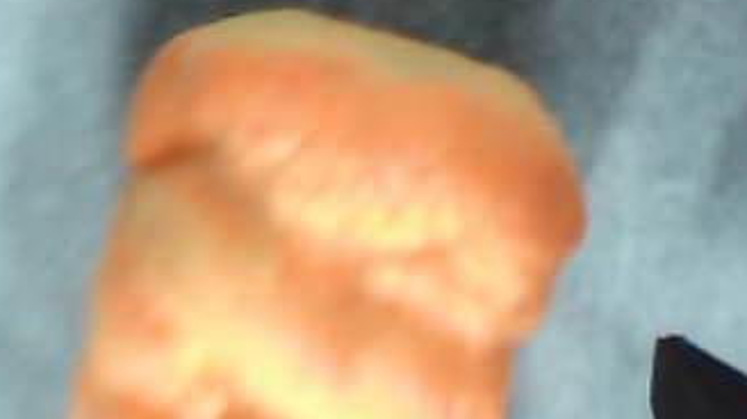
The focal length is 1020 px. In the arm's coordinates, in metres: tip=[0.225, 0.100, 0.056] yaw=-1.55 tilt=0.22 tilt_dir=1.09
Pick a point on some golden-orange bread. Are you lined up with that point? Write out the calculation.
Golden-orange bread: pixel (388, 146)
Where the gripper would land: (290, 373)
Gap right in the picture ≈ 0.011 m
Gap up in the picture ≈ 0.031 m
Picture right, in the arm's axes = (cos(yaw), sin(yaw)) = (cos(-1.55), sin(-1.55)) = (0.021, -1.000)
Picture up, in the arm's axes = (-sin(yaw), cos(yaw)) = (1.000, 0.021)
Move = gap right * picture right + gap up * picture up = 0.011 * (0.021, -1.000) + 0.031 * (1.000, 0.021) = (0.031, -0.010) m
Target = tip + move = (0.225, 0.100) + (0.031, -0.010) = (0.256, 0.090) m
Distance to move = sqrt(0.031^2 + (-0.010)^2) = 0.033 m
Lined up (within 0.02 m)? 0.033 >= 0.02, so no
